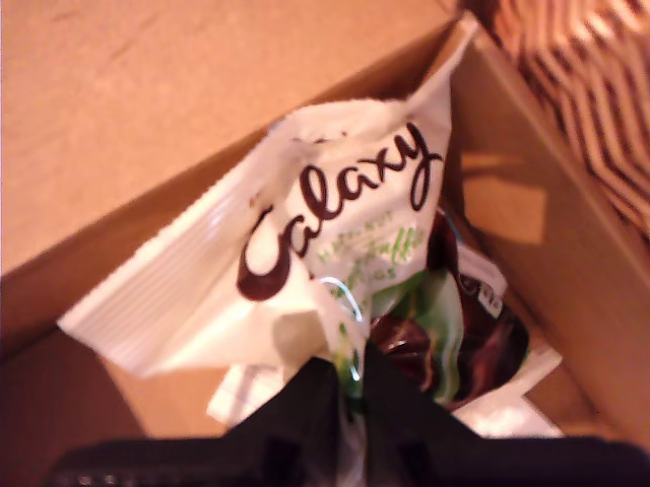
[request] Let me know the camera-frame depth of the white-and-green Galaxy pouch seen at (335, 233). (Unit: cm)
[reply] About 10.4 cm
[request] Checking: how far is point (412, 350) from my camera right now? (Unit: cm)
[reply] About 12.5 cm
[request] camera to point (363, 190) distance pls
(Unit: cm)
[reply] About 10.5 cm
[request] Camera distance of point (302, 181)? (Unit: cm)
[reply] About 10.2 cm
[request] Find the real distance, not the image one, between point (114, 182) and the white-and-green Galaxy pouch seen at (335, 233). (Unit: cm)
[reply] About 4.8 cm
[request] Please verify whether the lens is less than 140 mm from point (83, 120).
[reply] Yes
